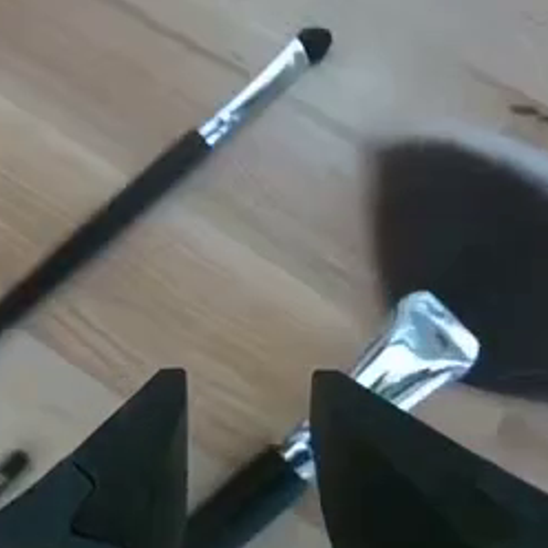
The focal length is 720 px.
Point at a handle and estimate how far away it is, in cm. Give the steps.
Location: (264, 489)
Endpoints: (210, 497), (246, 539)
Span in pixels = √((246 - 210)² + (539 - 497)²) = 55 px
True span ≈ 1.1 cm
Depth = focal length × true span / span in pixels = 720 × 1.1 / 55 = 14.4 cm
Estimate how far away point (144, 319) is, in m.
0.164
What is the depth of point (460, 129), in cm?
15.8
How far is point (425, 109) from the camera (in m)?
0.159
